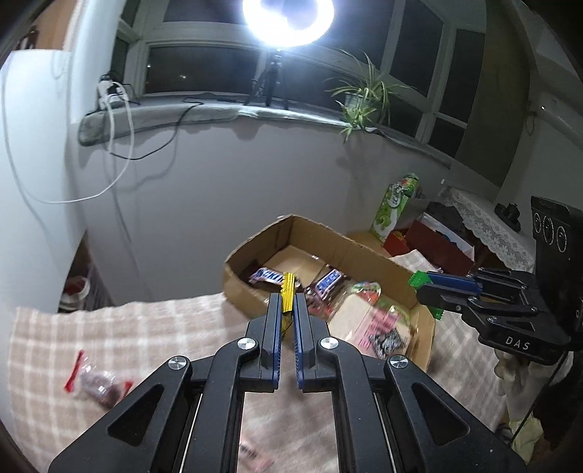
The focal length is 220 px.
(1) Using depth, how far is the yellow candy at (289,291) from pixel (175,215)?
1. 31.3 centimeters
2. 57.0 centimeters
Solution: 2. 57.0 centimeters
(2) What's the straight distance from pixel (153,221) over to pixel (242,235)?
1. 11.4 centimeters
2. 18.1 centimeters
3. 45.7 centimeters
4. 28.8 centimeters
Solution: 4. 28.8 centimeters
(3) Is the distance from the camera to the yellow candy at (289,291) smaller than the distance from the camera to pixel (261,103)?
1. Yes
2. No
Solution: 1. Yes
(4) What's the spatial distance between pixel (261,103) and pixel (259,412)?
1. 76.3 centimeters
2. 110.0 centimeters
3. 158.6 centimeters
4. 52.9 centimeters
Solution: 1. 76.3 centimeters
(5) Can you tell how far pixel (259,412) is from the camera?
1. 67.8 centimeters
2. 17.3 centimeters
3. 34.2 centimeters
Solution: 2. 17.3 centimeters
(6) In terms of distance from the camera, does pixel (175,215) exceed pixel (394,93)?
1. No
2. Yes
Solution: 1. No
